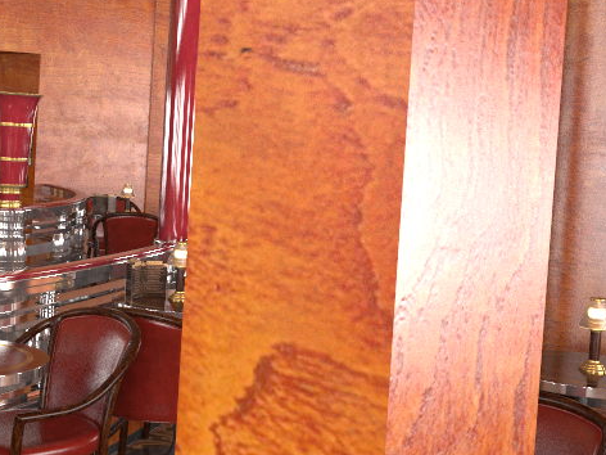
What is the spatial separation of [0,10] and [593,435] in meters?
8.31

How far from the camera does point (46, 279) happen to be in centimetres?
452

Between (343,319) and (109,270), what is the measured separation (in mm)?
4013

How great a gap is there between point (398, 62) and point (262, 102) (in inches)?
6.5

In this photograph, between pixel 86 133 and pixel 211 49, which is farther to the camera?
pixel 86 133

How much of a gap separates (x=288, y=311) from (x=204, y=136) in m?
0.21

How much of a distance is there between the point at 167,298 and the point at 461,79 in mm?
3952

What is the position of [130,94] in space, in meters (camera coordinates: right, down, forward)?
(-1.65, -1.27, 10.79)

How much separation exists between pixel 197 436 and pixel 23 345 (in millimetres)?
2691

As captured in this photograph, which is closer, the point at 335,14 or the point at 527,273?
the point at 335,14

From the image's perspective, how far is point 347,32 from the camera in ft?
3.56

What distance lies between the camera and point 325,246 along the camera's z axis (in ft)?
3.64

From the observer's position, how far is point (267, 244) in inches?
45.3

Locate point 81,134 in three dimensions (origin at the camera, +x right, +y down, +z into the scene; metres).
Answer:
(-2.06, -0.87, 10.57)

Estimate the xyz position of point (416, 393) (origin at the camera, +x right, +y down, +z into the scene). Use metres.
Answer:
(0.11, 0.16, 1.11)

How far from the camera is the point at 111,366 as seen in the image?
12.8 ft

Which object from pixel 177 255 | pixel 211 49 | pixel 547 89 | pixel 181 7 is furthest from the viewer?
pixel 181 7

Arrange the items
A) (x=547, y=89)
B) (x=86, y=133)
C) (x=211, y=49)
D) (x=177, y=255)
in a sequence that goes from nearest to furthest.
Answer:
(x=211, y=49) < (x=547, y=89) < (x=177, y=255) < (x=86, y=133)

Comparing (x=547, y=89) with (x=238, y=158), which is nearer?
(x=238, y=158)

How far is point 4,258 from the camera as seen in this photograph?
7452 millimetres

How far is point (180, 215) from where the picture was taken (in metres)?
6.12

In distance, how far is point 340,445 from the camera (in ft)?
3.62

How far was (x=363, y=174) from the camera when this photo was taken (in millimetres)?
1079
